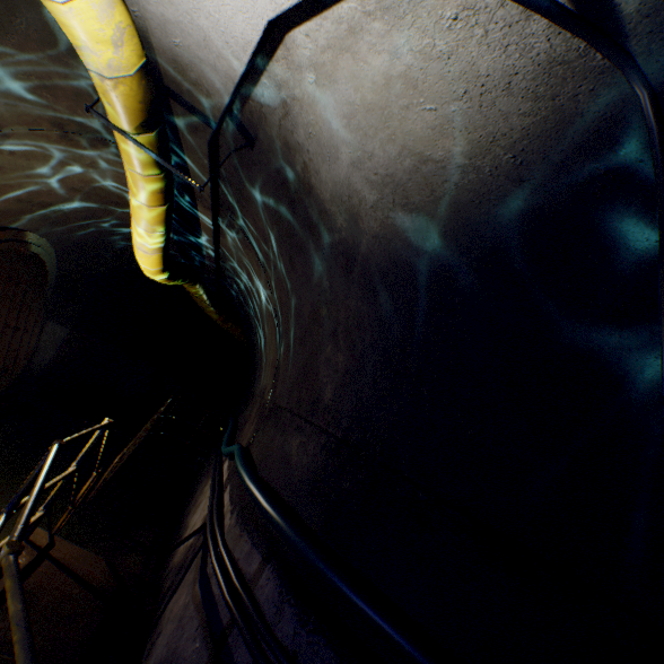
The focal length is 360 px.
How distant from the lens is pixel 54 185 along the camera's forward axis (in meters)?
4.74

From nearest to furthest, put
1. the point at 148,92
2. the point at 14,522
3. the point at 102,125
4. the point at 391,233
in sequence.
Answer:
the point at 391,233, the point at 148,92, the point at 102,125, the point at 14,522

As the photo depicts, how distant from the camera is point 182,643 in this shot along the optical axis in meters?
2.44

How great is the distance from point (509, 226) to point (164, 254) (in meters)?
4.35

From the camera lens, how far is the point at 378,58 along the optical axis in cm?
168

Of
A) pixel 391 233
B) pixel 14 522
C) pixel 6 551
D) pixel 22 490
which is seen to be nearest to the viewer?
pixel 6 551

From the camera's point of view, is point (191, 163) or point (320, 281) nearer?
point (320, 281)

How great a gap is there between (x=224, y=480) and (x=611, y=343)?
4.05 meters

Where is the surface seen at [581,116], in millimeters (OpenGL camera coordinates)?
(896, 776, -1329)

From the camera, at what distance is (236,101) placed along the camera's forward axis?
2554 millimetres

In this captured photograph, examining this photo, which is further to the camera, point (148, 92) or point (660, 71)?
point (148, 92)

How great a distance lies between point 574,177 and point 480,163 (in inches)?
14.7

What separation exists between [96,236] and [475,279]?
697cm

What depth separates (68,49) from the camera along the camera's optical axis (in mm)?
2847

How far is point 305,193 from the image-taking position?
8.52ft

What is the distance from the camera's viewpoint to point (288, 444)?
2783mm

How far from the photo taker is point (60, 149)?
13.5 feet

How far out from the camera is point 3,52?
9.46ft

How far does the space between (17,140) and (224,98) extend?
3.06 m

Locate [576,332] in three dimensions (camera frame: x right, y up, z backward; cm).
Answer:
(103, 0, -155)

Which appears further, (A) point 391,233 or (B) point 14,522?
(B) point 14,522

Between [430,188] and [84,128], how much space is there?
156 inches

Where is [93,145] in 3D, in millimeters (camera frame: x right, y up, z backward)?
(-2721, 2126, -4061)
